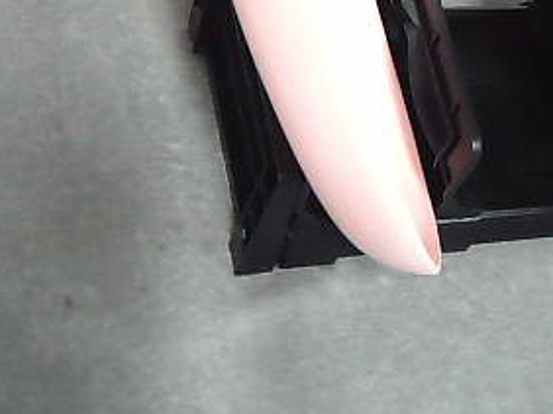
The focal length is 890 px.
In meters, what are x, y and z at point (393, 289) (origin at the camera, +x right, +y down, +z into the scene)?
(0.049, 0.035, 0.371)

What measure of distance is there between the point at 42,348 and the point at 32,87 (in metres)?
0.114

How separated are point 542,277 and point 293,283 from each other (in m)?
0.114

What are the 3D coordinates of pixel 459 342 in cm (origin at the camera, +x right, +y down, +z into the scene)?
(7.7, 5.7, 36.7)

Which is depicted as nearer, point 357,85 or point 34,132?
point 357,85

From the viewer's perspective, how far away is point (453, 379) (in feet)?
1.178

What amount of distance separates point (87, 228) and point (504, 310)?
0.178m

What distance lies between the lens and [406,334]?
14.32 inches

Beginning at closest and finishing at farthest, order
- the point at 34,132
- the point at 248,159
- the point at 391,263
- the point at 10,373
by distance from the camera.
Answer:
1. the point at 391,263
2. the point at 10,373
3. the point at 248,159
4. the point at 34,132

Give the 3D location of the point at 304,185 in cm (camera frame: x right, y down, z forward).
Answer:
(1.0, -0.7, 29.8)

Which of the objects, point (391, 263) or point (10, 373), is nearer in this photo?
point (391, 263)

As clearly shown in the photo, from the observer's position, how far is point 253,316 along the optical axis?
0.353m

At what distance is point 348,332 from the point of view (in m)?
0.358

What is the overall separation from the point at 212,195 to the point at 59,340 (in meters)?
0.088

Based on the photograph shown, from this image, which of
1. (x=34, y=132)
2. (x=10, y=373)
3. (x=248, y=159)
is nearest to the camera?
(x=10, y=373)

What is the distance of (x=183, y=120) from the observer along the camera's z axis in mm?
387

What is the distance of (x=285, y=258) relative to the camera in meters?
0.358

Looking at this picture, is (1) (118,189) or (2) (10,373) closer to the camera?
(2) (10,373)

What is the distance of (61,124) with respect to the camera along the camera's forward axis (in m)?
0.373

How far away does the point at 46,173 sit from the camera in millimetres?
361

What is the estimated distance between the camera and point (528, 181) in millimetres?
396

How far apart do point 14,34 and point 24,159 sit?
61mm

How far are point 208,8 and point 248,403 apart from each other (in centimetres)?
16.5
